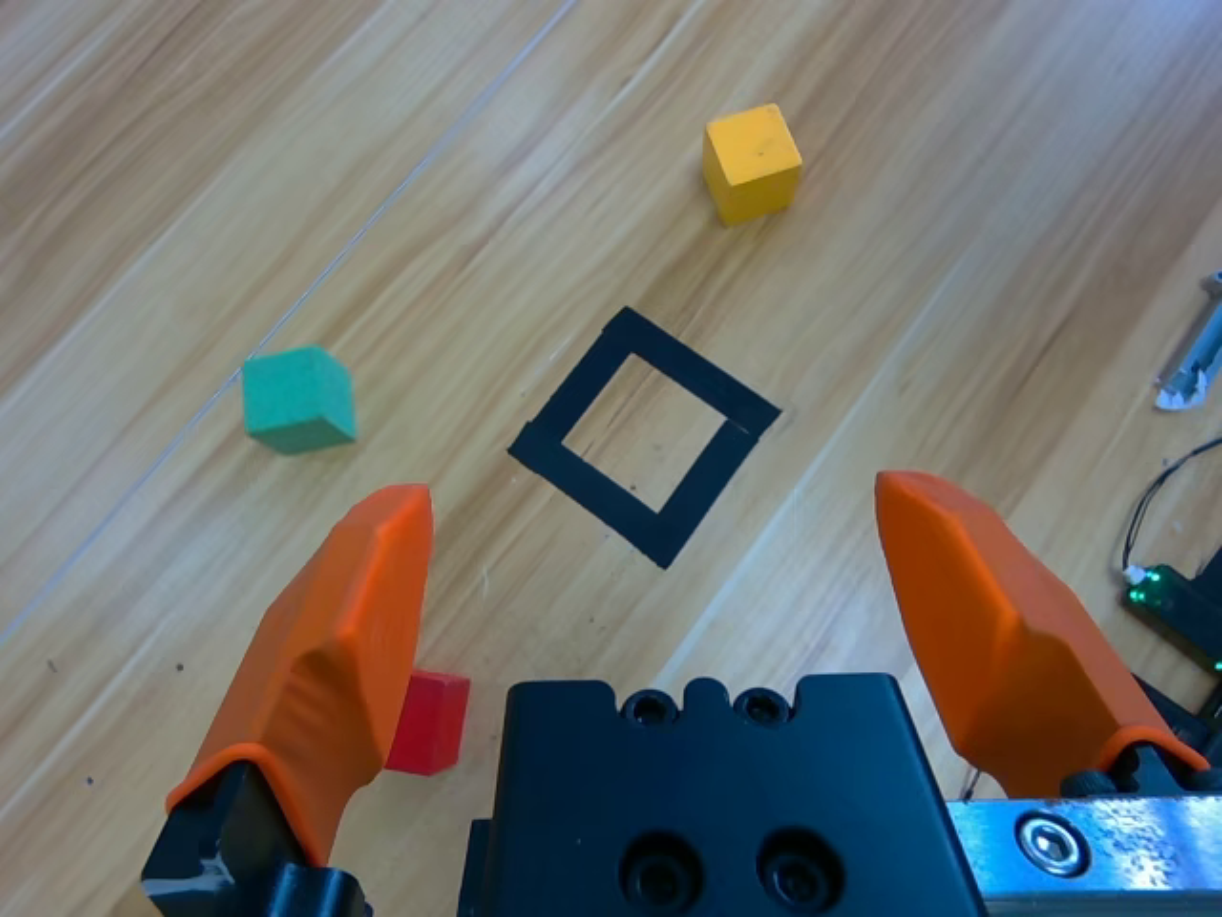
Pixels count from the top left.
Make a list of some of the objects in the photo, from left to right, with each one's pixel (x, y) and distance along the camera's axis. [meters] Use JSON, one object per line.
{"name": "green cube", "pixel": [298, 400], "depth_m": 0.369}
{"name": "red cube", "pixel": [430, 723], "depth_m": 0.324}
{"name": "black tape square", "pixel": [539, 447], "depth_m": 0.394}
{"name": "yellow cube", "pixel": [751, 159], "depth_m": 0.383}

